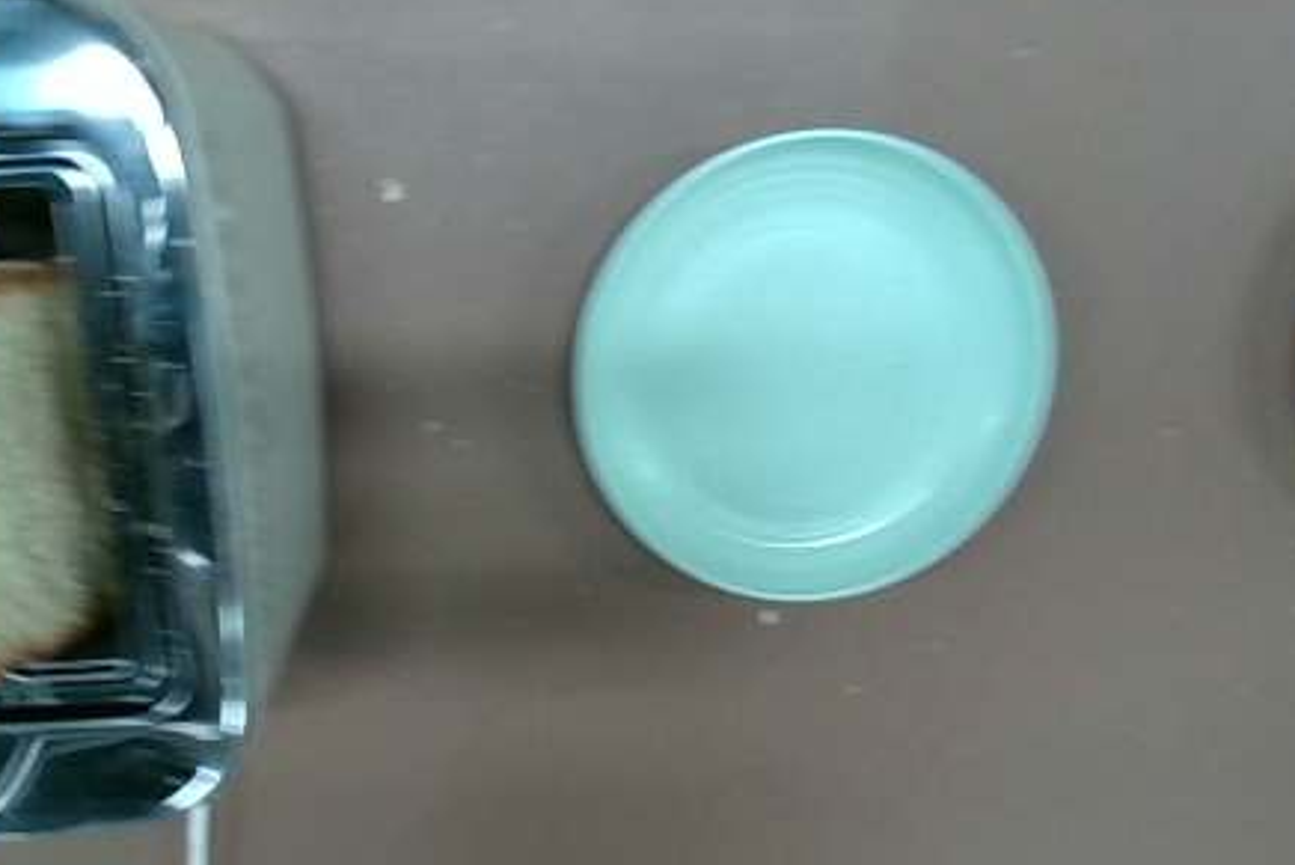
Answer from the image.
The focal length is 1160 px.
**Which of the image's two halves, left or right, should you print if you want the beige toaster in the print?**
left

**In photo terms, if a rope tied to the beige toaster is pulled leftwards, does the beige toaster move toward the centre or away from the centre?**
away from the centre

